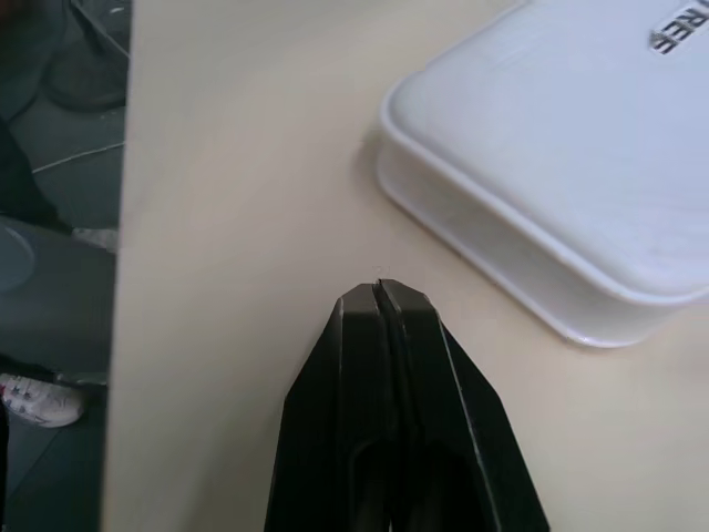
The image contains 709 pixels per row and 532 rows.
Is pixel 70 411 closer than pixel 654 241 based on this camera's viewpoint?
No

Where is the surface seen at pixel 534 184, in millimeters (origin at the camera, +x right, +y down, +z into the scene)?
(40, -17, 93)

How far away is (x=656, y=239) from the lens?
87mm

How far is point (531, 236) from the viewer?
0.297 ft

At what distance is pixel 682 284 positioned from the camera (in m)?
0.084

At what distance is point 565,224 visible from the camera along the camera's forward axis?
8.8 cm

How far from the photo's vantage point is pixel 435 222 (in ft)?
0.383

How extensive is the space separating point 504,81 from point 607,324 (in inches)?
2.45

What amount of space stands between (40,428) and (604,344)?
832 mm

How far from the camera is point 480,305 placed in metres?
0.109

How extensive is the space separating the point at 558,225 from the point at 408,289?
0.034 meters

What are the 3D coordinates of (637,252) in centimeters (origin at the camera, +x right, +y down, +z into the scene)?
(5.7, -0.3, 8.6)

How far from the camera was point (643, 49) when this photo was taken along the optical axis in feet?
0.364

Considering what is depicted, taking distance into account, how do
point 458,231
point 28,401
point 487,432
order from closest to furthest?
point 487,432 < point 458,231 < point 28,401

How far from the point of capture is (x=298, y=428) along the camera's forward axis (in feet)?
0.196

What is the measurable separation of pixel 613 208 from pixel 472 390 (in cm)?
5.4

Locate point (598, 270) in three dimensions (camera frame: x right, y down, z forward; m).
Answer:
(0.050, 0.001, 0.086)

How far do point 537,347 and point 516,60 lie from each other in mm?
72

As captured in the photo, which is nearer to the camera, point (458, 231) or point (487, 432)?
point (487, 432)

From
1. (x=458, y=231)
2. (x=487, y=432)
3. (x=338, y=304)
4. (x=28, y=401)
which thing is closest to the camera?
(x=487, y=432)

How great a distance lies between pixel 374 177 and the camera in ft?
0.419

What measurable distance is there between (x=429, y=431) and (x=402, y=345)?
0.049 feet

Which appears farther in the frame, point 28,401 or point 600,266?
point 28,401
